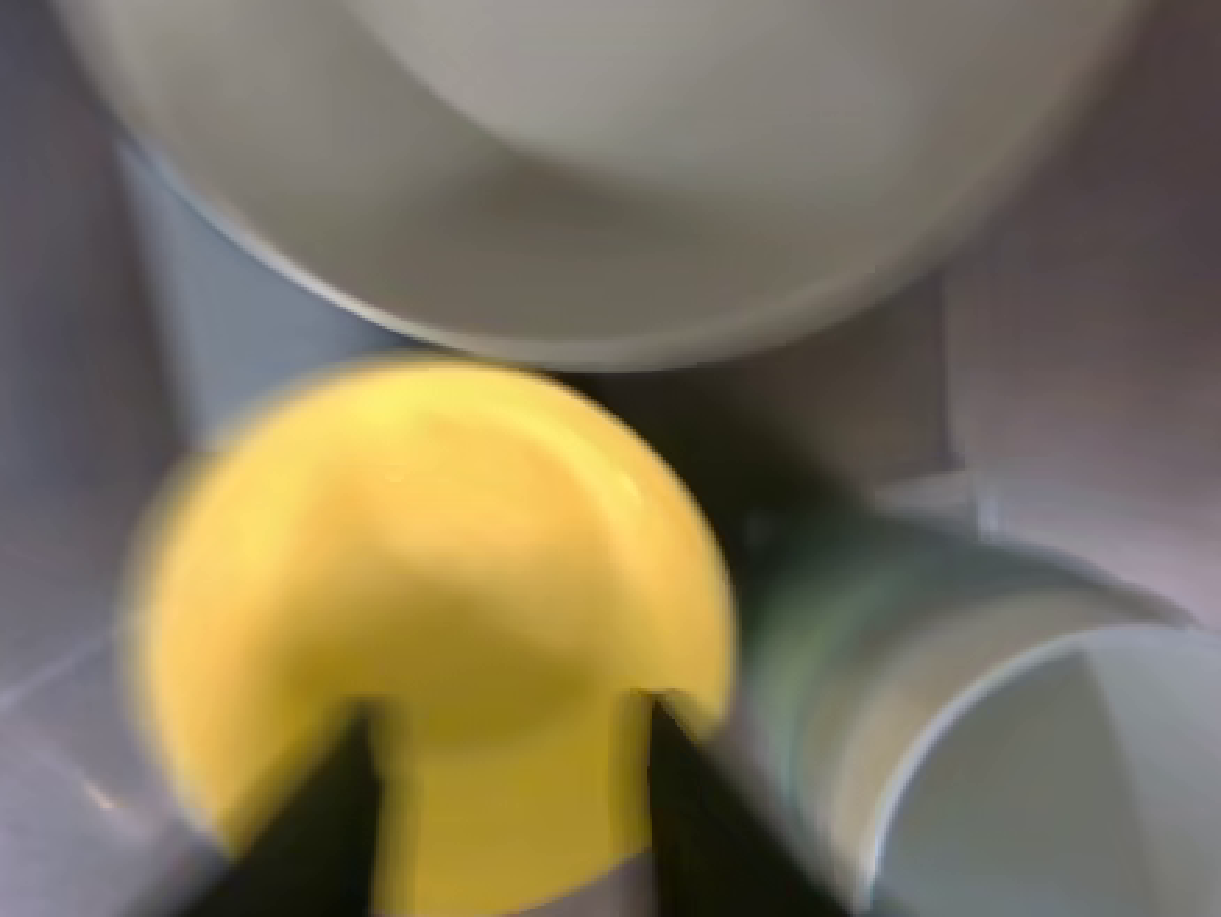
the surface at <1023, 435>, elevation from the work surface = 0.00 metres.
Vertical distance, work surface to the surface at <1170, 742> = 0.11 metres.
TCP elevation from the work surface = 0.16 metres.
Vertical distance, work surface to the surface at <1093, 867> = 0.11 metres.
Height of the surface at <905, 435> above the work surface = 0.00 metres.
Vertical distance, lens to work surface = 0.25 metres.
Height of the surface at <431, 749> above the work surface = 0.04 metres.
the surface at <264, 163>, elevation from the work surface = 0.05 metres.
